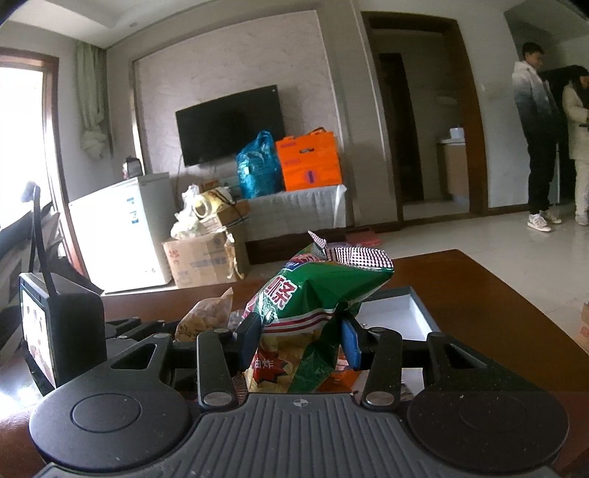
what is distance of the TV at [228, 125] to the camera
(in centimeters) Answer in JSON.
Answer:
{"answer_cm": 212.6}
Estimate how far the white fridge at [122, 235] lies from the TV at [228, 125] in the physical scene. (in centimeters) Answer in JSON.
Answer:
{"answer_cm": 128.7}
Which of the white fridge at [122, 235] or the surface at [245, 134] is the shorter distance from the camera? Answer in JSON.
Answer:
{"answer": "white fridge at [122, 235]"}
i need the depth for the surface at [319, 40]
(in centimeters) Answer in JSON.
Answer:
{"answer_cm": 191.2}
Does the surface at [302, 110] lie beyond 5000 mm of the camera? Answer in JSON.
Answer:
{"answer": false}
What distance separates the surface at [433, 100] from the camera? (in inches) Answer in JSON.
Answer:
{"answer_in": 120.4}
